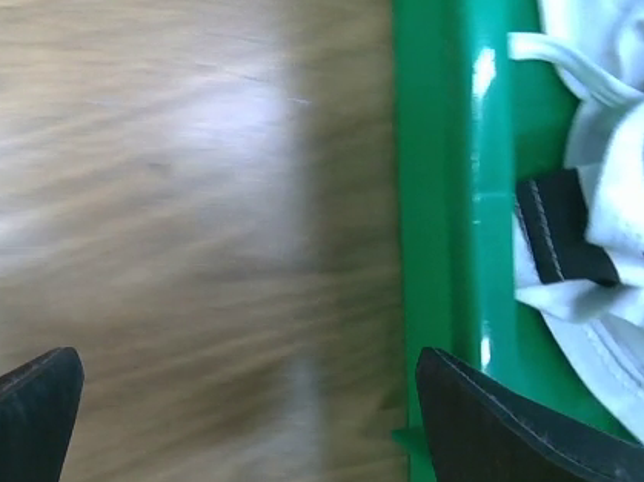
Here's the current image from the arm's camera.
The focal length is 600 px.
| pixel (109, 204) depth (from camera) | 165 mm |
| pixel (564, 148) depth estimate | 194 mm |
| pixel (583, 369) depth value | 188 mm |
| front-most of pixel (504, 28), pixel (325, 95) | pixel (504, 28) |
| pixel (415, 409) distance from lens | 197 mm |
| pixel (156, 298) depth from viewpoint | 170 mm |
